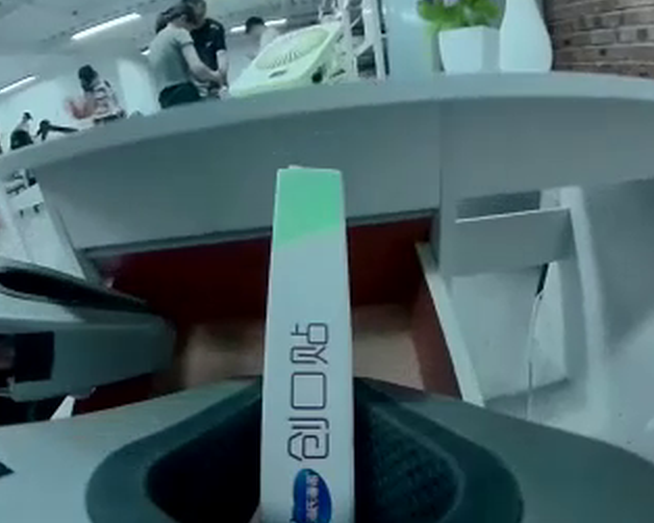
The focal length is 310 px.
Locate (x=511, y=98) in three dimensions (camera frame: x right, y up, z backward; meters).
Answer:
(0.141, 0.119, -0.201)

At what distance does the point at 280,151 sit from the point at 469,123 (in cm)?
14.1

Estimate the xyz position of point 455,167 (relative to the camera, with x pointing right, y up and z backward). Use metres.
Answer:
(0.100, 0.071, -0.228)

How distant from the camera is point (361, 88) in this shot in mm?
189

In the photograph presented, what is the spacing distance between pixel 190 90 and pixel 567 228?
2029mm

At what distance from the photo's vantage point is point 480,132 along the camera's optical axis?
213 mm

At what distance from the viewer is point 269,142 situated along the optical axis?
0.209m

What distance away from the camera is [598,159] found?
0.235 meters

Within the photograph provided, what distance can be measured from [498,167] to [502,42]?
0.441 meters

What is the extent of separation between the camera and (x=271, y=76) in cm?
36.5

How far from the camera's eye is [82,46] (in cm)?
393.4

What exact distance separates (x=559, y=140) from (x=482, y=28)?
228 mm

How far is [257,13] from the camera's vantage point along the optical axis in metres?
3.998

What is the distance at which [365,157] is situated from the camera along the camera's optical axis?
0.719 feet

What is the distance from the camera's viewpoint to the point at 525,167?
234 mm

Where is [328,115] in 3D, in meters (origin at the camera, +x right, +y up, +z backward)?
(0.001, 0.099, -0.200)
